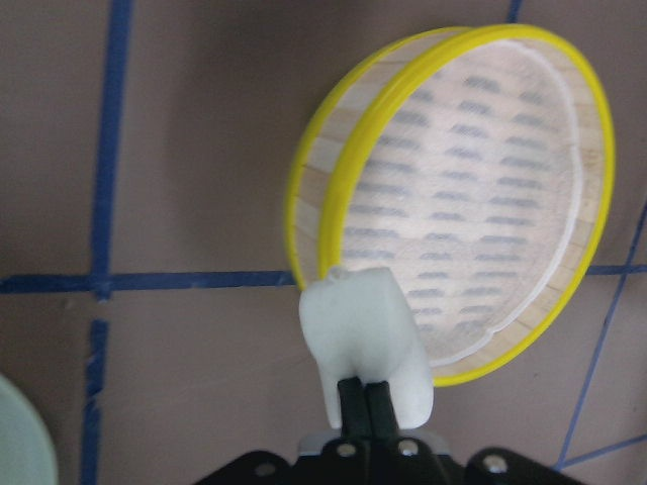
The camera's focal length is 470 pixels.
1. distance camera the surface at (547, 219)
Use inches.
13.8 inches
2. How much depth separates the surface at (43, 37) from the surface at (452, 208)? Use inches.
4.1 inches
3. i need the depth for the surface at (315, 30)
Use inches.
10.4 inches
